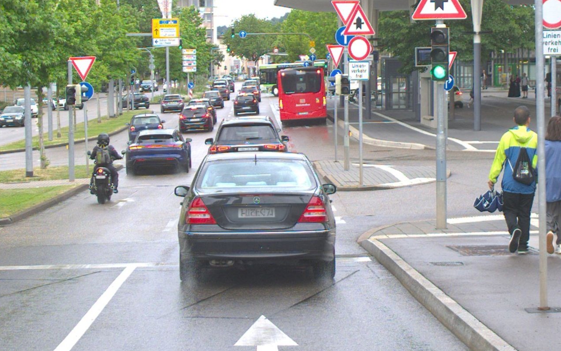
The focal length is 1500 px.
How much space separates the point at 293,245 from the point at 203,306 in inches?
51.5

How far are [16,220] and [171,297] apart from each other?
13189 millimetres

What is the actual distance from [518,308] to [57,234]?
13.4 meters

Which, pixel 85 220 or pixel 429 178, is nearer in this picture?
pixel 85 220

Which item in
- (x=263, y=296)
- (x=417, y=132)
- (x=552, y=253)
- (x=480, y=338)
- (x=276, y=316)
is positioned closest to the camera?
(x=480, y=338)

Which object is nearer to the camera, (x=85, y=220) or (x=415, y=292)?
(x=415, y=292)

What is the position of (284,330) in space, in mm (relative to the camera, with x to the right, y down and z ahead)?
(31, 1256, 12311)

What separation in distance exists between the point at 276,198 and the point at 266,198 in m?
0.10

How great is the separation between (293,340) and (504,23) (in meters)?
66.3

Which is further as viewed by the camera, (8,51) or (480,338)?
(8,51)

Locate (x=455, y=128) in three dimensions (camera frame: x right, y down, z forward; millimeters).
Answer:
(7878, -2096, 67798)

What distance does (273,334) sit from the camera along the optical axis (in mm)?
12110

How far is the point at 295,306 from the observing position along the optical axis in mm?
14126

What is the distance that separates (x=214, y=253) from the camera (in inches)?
595

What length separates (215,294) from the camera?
15.3m

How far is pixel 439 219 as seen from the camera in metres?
25.3

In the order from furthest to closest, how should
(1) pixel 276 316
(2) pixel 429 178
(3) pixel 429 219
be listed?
(2) pixel 429 178, (3) pixel 429 219, (1) pixel 276 316

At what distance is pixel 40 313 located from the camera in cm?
1397

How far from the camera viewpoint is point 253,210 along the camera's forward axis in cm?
1509

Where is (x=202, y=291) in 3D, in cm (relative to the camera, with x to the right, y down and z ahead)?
(-80, 118, 1537)

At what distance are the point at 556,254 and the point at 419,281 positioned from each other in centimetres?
263

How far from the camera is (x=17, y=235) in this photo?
24565 mm

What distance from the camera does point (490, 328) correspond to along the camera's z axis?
1162cm
